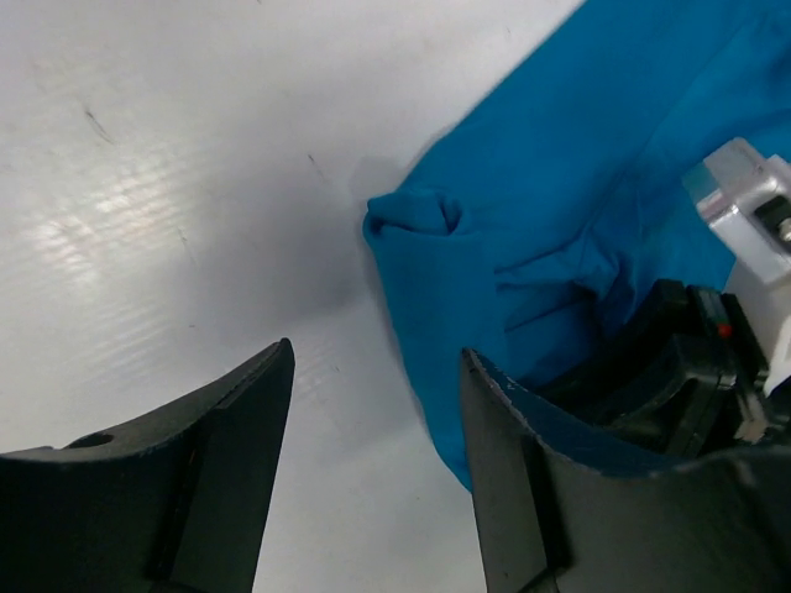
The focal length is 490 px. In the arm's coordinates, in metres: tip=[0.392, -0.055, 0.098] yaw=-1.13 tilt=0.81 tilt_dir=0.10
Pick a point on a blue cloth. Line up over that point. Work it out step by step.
Blue cloth: pixel (534, 227)
Spot straight below the gripper: (324, 315)
Gap right in the picture ≈ 0.110 m
Gap up in the picture ≈ 0.042 m
Picture right, in the arm's axes = (cos(yaw), sin(yaw)) = (cos(-1.13), sin(-1.13)) = (0.427, -0.904)
Picture up, in the arm's axes = (-sin(yaw), cos(yaw)) = (0.904, 0.427)
Move = gap right × picture right + gap up × picture up = 0.110 × (0.427, -0.904) + 0.042 × (0.904, 0.427) = (0.085, -0.082) m
New position = tip + move = (0.392, -0.055) + (0.085, -0.082) = (0.477, -0.137) m
Distance to move = √(0.085² + (-0.082)²) = 0.118 m
Already lined up (within 0.02 m)? 0.118 ≥ 0.02, so no
